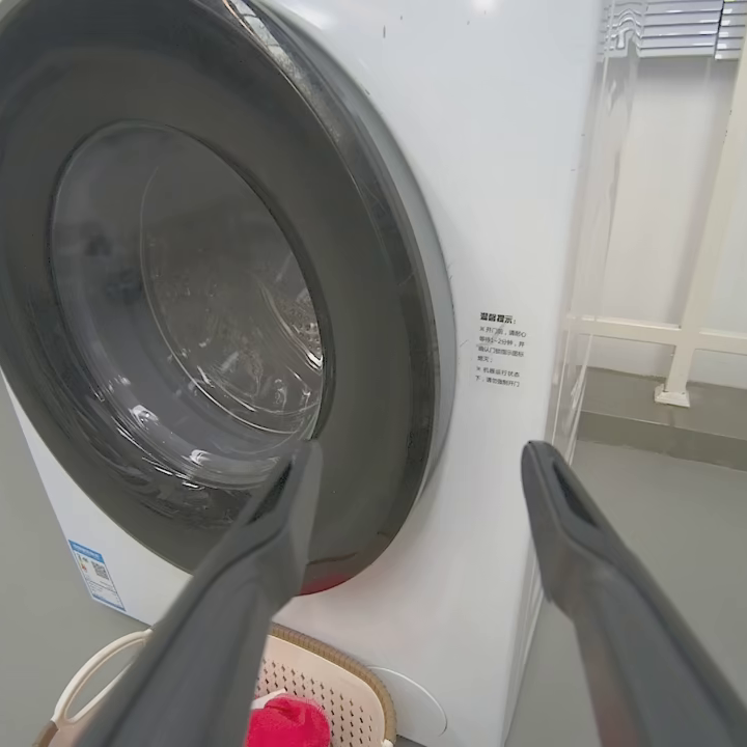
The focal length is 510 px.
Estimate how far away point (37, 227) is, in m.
0.44
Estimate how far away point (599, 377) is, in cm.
119.8
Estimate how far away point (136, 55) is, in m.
0.31
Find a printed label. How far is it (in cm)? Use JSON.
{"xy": [503, 340], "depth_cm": 31.4}
